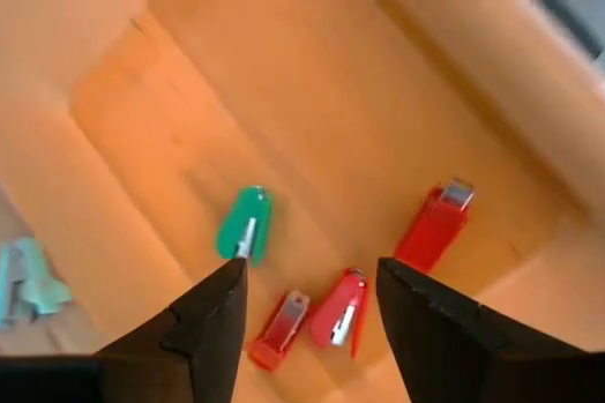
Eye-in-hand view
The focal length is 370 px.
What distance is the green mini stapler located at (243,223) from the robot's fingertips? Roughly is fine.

Approx. 8 centimeters.

